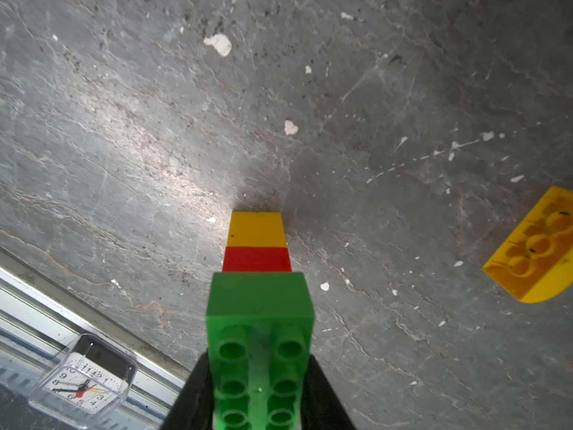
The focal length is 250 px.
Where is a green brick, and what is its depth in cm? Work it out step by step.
Position in the image: (259, 311)
Edges: (209, 358), (308, 358)
Apparent size = 308 − 209 = 99 px
Physical size ≈ 3.1 cm
Depth = focal length × physical size / apparent size = 250 × 3.1 / 99 = 7.8 cm
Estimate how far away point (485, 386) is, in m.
0.252
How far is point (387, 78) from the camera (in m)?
0.128
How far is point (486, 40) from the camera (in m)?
0.121
